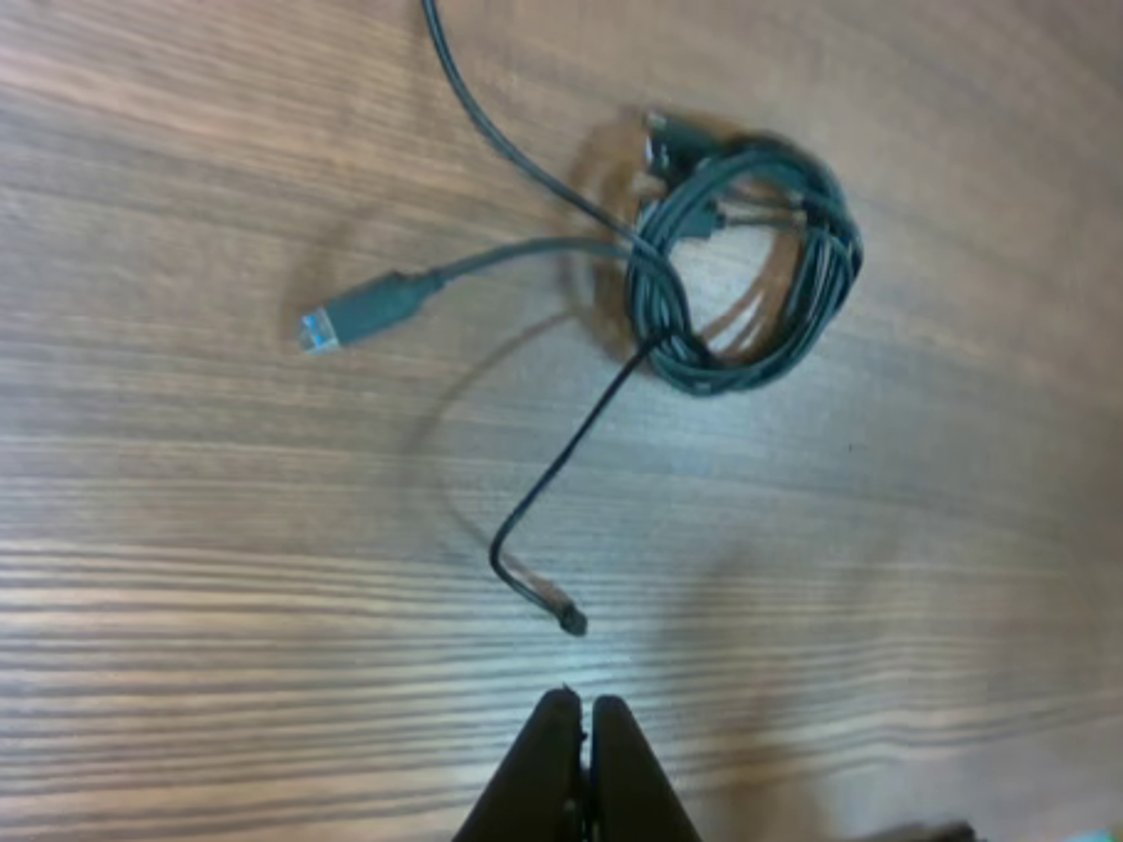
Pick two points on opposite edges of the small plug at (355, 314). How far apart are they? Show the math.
Physical span ≈ 4.8 cm
Edge pixels: (298, 339), (441, 278)
Span in pixels = sqrt((441 - 298)^2 + (339 - 278)^2) = 155 px
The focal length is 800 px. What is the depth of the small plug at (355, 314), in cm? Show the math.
Distance = focal length * physical span / span in pixels = 800 * 4.8 / 155 = 24.8 cm
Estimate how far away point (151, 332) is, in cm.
22.9
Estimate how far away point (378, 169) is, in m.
0.244
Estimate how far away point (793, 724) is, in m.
0.453
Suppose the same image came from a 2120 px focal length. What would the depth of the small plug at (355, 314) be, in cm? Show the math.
Distance = focal length * physical span / span in pixels = 2120 * 4.8 / 155 = 65.7 cm
